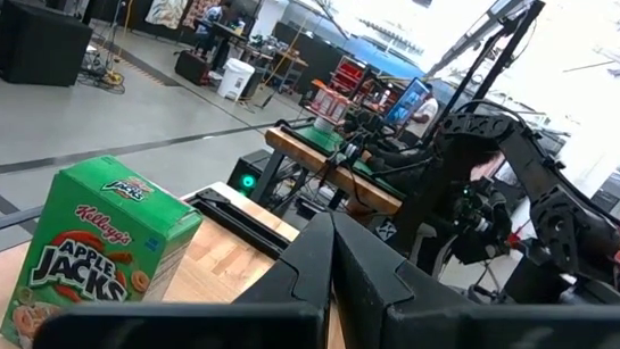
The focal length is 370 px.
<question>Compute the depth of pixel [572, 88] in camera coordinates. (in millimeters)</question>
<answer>4169 millimeters</answer>
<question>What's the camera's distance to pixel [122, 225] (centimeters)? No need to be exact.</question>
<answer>19 centimeters</answer>
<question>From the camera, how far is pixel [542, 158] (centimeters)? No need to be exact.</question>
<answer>49 centimeters</answer>
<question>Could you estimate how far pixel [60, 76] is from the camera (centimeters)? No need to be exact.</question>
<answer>306 centimeters</answer>
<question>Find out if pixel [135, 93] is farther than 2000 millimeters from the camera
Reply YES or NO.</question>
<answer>YES</answer>
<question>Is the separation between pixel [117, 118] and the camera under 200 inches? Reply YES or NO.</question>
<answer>YES</answer>
